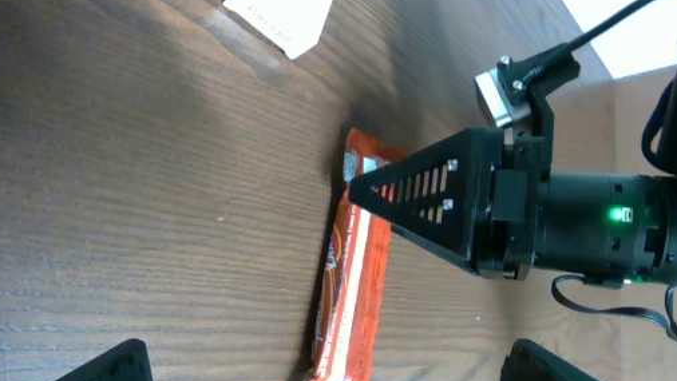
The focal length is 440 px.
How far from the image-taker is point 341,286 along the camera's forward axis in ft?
0.857

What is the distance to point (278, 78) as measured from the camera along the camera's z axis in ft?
0.865

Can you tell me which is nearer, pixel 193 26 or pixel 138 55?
pixel 138 55

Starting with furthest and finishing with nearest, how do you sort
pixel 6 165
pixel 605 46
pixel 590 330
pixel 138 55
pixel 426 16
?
pixel 605 46 > pixel 590 330 > pixel 426 16 > pixel 138 55 > pixel 6 165

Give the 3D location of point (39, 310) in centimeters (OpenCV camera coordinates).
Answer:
(-11.7, 4.7, 16.3)

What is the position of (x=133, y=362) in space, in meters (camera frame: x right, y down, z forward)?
(-0.043, 0.036, 0.088)

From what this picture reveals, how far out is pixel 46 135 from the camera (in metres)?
0.171

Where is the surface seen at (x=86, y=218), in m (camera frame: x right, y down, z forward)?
(-0.107, 0.012, 0.179)

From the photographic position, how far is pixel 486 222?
8.39 inches

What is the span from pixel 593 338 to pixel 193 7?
79.8cm

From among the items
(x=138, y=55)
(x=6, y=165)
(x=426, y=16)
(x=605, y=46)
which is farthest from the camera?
(x=605, y=46)

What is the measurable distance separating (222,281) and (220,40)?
0.129 metres

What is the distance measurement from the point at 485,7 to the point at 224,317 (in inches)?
17.34

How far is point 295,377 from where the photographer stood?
0.255 metres

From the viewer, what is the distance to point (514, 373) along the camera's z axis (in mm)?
91

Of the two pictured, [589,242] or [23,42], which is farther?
[589,242]

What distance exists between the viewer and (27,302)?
0.527 feet

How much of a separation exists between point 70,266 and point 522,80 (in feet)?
0.821

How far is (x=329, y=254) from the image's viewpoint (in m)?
0.273

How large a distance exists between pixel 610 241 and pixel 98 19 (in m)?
0.259

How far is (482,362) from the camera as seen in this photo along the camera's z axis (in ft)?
1.421

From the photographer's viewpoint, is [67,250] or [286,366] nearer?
[67,250]

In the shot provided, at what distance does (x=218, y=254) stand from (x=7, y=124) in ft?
0.350
